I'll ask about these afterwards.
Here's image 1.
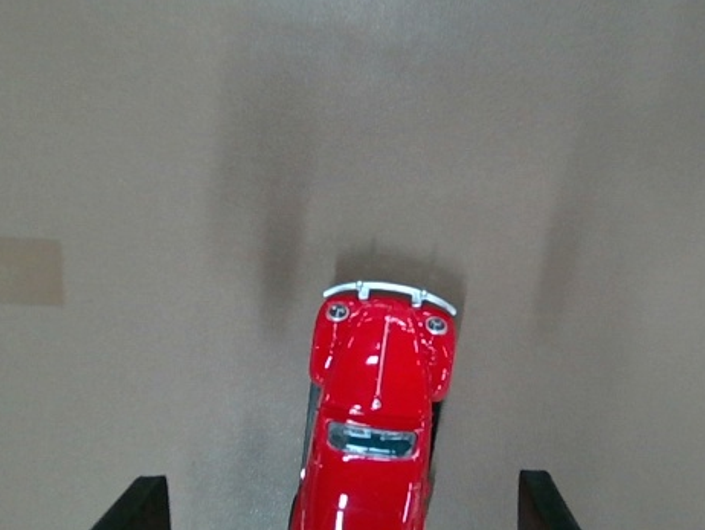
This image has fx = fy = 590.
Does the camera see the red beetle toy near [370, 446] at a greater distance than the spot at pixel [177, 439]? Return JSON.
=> {"result": false}
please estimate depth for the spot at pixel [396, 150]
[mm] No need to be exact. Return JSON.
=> {"result_mm": 190}
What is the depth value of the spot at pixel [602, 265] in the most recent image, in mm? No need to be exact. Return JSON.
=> {"result_mm": 193}
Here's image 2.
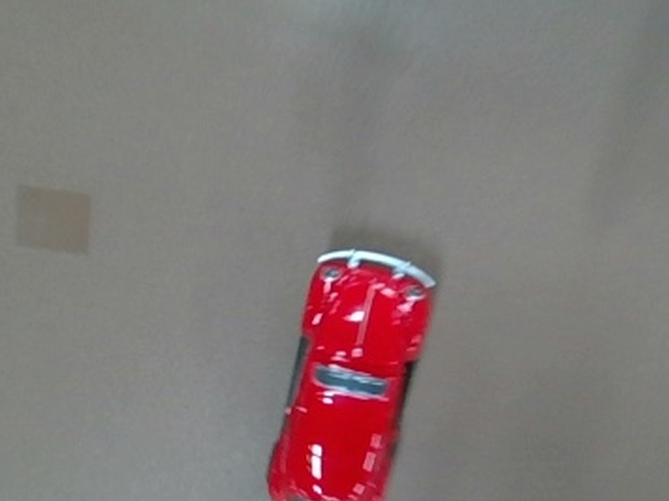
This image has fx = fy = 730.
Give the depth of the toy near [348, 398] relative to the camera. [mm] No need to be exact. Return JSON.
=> {"result_mm": 255}
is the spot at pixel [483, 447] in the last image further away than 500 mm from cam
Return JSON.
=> {"result": false}
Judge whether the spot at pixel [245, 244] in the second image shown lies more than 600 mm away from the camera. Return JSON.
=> {"result": false}
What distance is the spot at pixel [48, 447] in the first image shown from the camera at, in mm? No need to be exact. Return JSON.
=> {"result_mm": 221}
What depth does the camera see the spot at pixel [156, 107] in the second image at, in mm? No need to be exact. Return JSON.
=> {"result_mm": 278}
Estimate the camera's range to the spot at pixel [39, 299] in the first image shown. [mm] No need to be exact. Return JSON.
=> {"result_mm": 209}
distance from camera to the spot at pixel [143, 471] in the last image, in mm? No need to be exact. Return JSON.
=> {"result_mm": 299}
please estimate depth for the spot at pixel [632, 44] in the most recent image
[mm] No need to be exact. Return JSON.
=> {"result_mm": 262}
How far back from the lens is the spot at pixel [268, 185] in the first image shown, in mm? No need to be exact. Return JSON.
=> {"result_mm": 196}
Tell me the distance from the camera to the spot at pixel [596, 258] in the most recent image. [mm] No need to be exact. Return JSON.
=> {"result_mm": 273}
